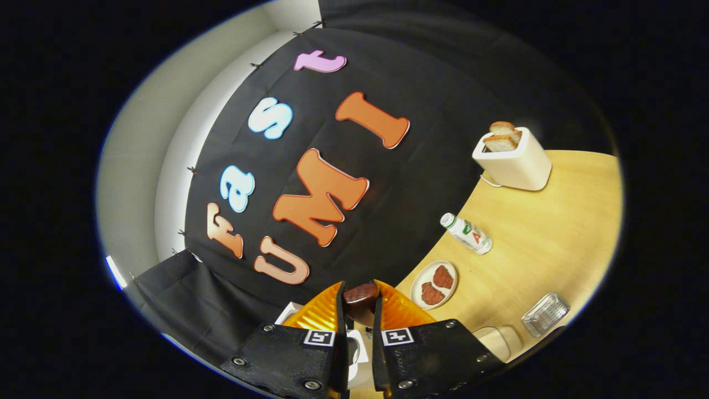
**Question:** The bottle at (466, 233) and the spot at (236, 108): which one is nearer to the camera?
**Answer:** the bottle at (466, 233)

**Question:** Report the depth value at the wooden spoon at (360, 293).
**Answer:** ~11.2 cm

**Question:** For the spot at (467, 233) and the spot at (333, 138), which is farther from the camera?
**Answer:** the spot at (333, 138)

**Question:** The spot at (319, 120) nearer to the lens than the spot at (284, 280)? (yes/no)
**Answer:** yes

